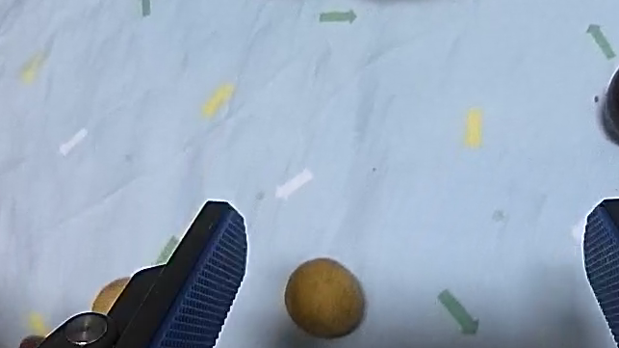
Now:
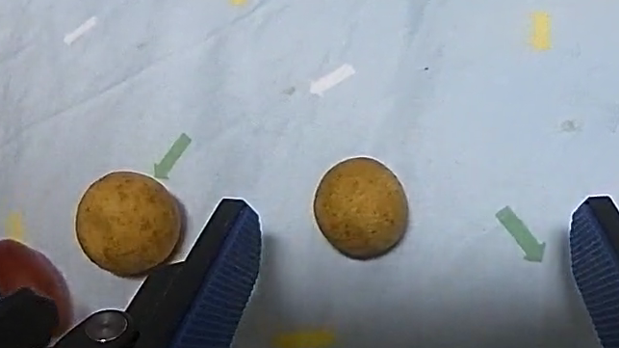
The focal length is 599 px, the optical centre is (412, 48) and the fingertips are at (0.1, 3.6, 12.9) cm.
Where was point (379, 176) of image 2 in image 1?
[336, 275]
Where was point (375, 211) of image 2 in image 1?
[333, 306]
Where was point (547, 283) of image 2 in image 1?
out of view
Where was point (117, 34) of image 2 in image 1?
[107, 145]
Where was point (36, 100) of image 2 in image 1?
[42, 210]
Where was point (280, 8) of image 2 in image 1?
[247, 118]
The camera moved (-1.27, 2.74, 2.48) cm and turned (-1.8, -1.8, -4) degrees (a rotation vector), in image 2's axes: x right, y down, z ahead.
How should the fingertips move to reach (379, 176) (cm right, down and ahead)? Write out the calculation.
Match in image 1: (336, 275)
Lens distortion: too large to triangulate
Depth by eye ≈ 13.5 cm
Right of the camera = (x - centre x) * depth / focal length = (379 - 412) * 13.5 / 599 = -0.7 cm
Down from the camera = (y - centre y) * depth / focal length = (176 - 48) * 13.5 / 599 = 2.9 cm
Offset = (right, down, depth) - fingertips = (-0.7, 2.9, 13.5) - (0.1, 3.6, 12.9) = (-0.8, -0.7, 0.6) cm
Between the fingers? maybe
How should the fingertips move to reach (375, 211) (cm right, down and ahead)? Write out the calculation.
Match in image 1: (333, 306)
Lens distortion: too large to triangulate
Depth by eye ≈ 13.0 cm
Right of the camera = (x - centre x) * depth / focal length = (375 - 412) * 13.0 / 599 = -0.8 cm
Down from the camera = (y - centre y) * depth / focal length = (211 - 48) * 13.0 / 599 = 3.5 cm
Offset = (right, down, depth) - fingertips = (-0.8, 3.5, 13.0) - (0.1, 3.6, 12.9) = (-0.9, -0.1, 0.1) cm
Between the fingers? yes
